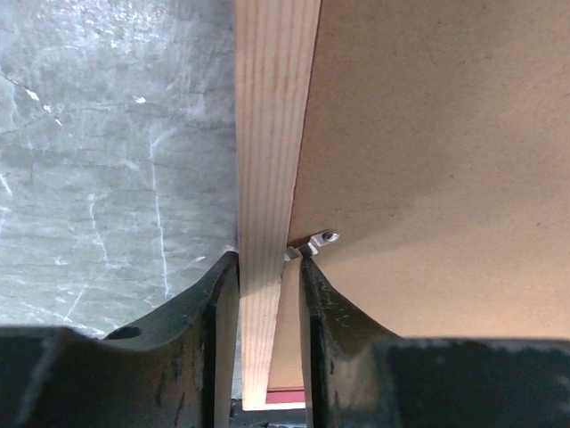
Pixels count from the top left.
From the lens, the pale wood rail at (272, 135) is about 10.1 centimeters away.
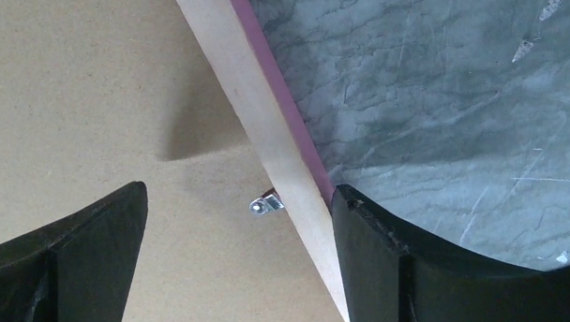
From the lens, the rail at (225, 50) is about 13.6 centimeters away.
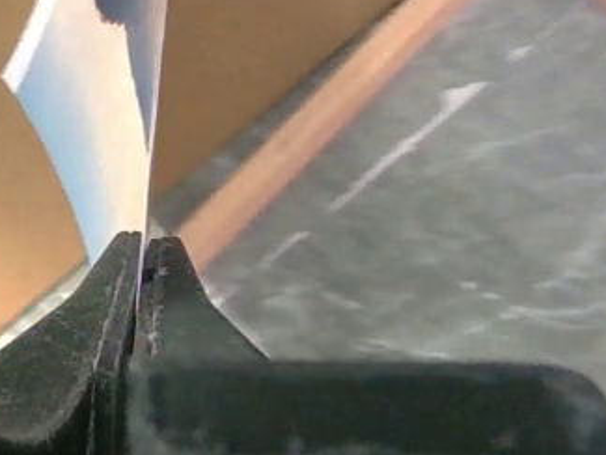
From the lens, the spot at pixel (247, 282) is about 40.0 centimeters away.
